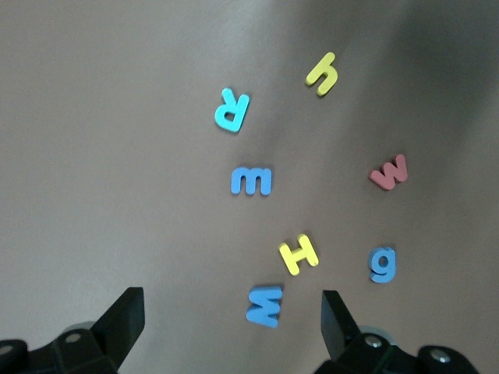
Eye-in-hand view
How far from the camera would you say the blue letter at (239, 173) is? The blue letter at (239, 173) sits about 10.9 inches away.
What's the image-vertical offset of the blue letter at (239, 173) from the gripper's line in the wrist camera? Around 2.7 inches up, I think.
